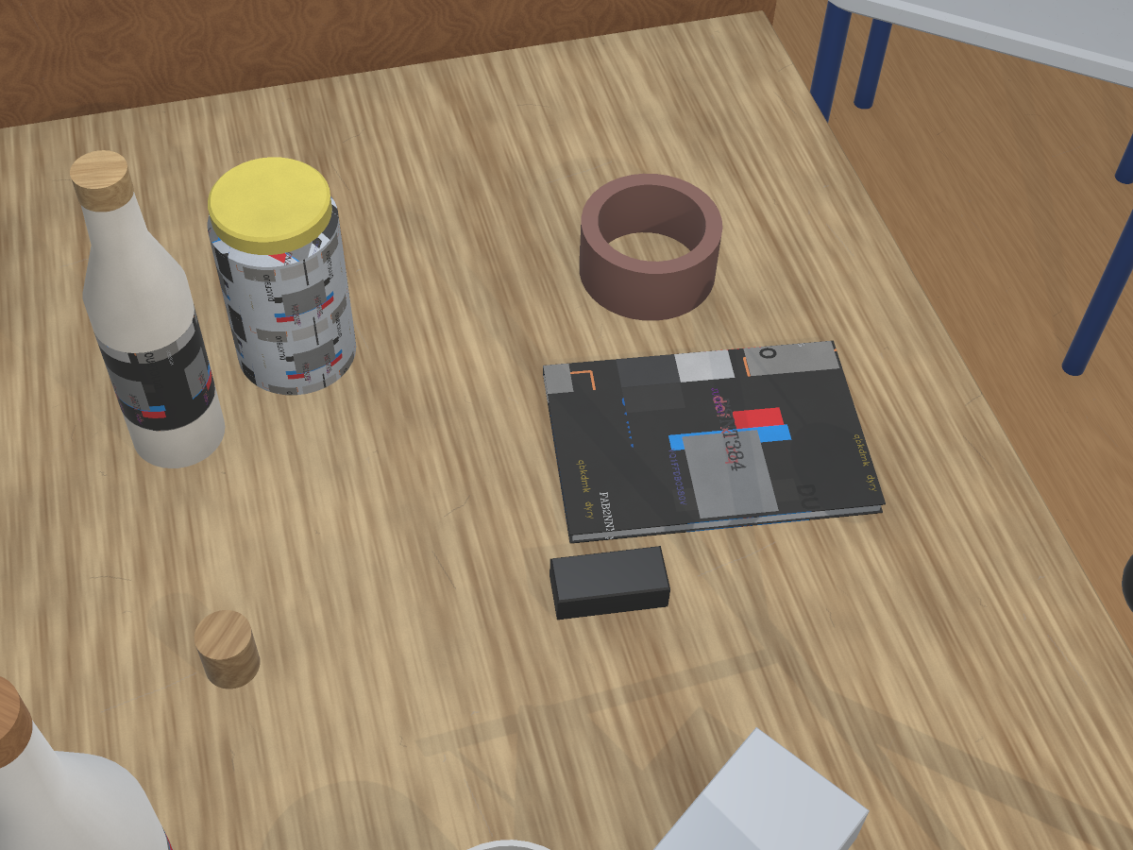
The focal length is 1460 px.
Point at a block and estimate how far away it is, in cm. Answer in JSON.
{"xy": [609, 583], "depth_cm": 87.4}
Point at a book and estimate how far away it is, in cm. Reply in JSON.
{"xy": [707, 441], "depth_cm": 95.6}
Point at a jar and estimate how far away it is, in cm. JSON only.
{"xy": [282, 274], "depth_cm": 88.5}
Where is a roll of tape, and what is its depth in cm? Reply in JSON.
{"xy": [651, 214], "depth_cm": 107.2}
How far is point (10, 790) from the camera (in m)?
0.530
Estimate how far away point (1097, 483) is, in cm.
172.5
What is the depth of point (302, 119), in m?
1.153
